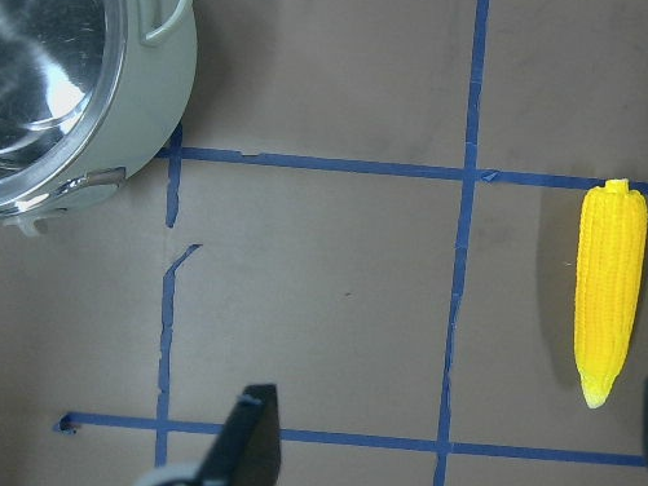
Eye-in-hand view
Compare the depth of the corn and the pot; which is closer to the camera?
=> pot
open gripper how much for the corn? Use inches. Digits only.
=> 1.8
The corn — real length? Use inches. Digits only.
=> 7.3
